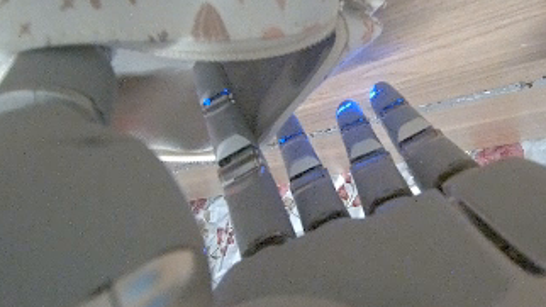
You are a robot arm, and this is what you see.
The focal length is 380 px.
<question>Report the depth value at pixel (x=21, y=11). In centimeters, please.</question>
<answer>Roughly 9.7 centimeters.</answer>
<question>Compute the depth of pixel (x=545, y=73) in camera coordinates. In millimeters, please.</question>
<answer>235 millimeters, roughly.</answer>
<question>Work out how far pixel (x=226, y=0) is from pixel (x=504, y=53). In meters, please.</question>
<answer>They're about 0.180 meters apart.</answer>
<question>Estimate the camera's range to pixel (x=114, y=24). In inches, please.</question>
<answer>About 3.6 inches.</answer>
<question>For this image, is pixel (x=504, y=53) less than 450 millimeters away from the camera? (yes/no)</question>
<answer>yes</answer>
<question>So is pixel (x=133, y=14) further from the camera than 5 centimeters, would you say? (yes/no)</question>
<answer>yes</answer>
